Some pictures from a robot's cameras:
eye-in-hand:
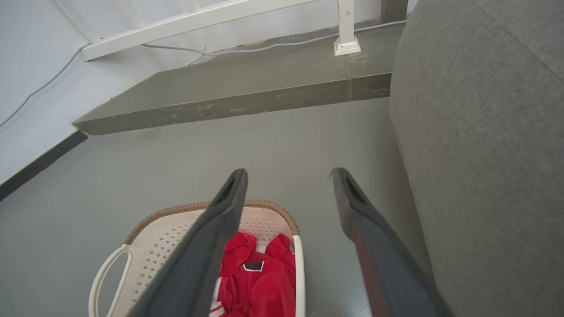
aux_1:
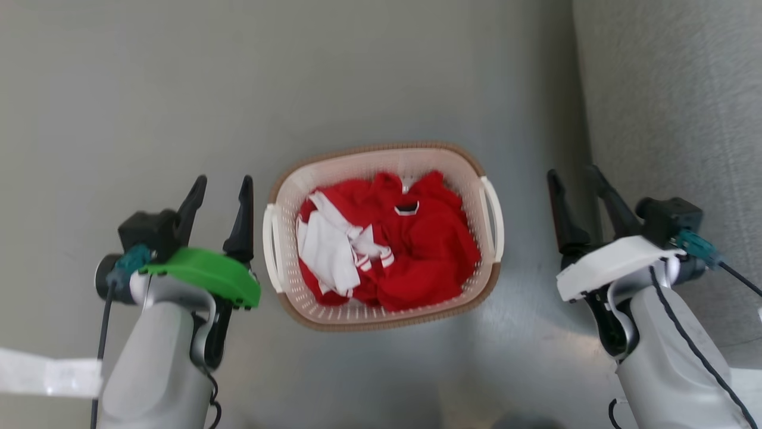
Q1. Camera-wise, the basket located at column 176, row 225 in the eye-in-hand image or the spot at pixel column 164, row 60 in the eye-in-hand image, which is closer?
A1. The basket located at column 176, row 225 in the eye-in-hand image

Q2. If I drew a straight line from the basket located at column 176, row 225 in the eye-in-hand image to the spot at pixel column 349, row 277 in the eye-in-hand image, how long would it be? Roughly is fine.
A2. Approx. 306 millimetres

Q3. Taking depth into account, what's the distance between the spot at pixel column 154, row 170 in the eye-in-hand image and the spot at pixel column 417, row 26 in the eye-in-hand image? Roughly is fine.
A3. Approx. 687 millimetres

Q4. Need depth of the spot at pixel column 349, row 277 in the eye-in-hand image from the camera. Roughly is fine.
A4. Approx. 352 millimetres

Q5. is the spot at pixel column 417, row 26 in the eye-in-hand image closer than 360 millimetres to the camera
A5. Yes

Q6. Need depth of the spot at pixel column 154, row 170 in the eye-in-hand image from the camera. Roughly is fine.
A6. Approx. 633 millimetres

